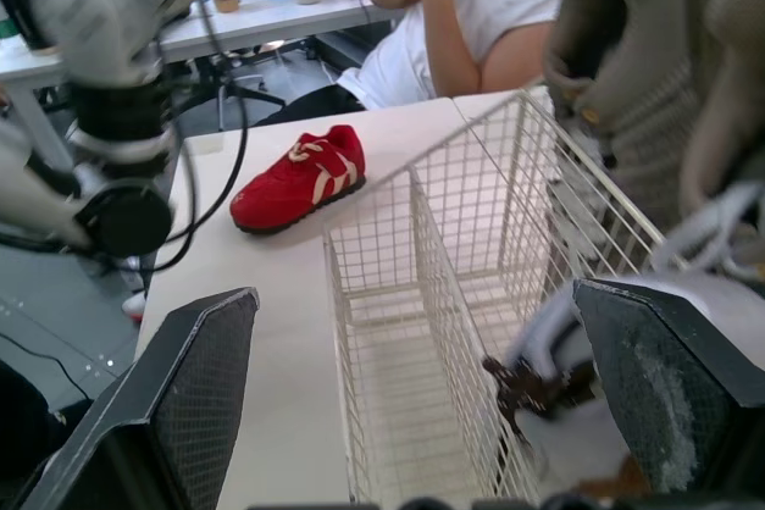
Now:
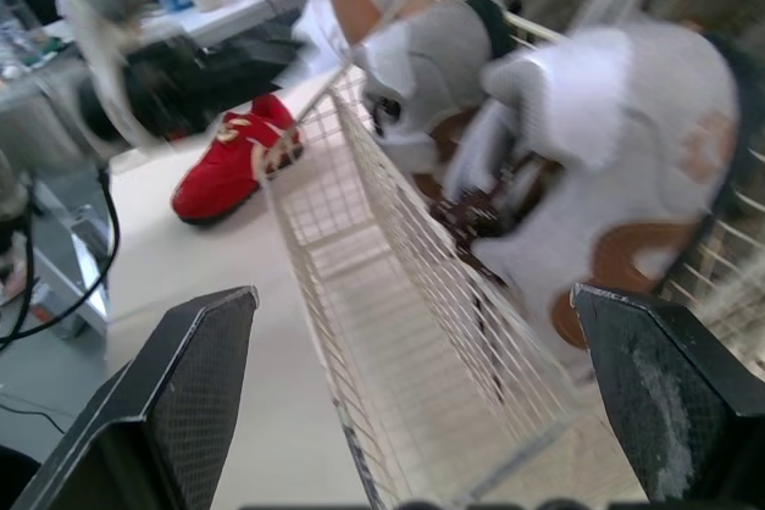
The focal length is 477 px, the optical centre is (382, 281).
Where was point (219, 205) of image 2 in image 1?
[274, 220]
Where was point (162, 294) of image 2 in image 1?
[202, 294]
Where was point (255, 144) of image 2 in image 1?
[322, 171]
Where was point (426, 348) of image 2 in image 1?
[436, 425]
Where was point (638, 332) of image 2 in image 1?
on the gripper
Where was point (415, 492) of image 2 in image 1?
out of view
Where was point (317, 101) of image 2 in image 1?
[397, 178]
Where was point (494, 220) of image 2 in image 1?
[539, 405]
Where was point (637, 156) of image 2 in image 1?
hidden
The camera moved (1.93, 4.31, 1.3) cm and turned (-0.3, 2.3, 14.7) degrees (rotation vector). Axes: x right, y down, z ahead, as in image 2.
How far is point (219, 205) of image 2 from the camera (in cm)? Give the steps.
Same point in image 1: (274, 220)
Lens distortion: small
Without the rotation = (274, 220) rotated by (0.3, -2.3, -14.7) degrees = (241, 249)
Parallax in y = 249 - 205 = 44 px
Pixels from centre = 249 - 281 = -32 px
Depth = (focal length * move down - pixels from centre * move ahead) / parallax = (477 * 4.31 - (-32) * 1.3) / 44 = (2055.87 - (-41.6)) / 44 = 2097.47 / 44 = 47.7 cm
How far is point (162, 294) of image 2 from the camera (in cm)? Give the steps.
Same point in image 1: (202, 294)
Lens distortion: small
Without the rotation = (202, 294) rotated by (0.3, -2.3, -14.7) degrees = (189, 340)
Parallax in y = 340 - 294 = 46 px
Pixels from centre = 340 - 281 = 59 px
Depth = (focal length * move down - pixels from centre * move ahead) / parallax = (477 * 4.31 - 59 * 1.3) / 46 = (2055.87 - 76.7) / 46 = 1979.17 / 46 = 43.0 cm
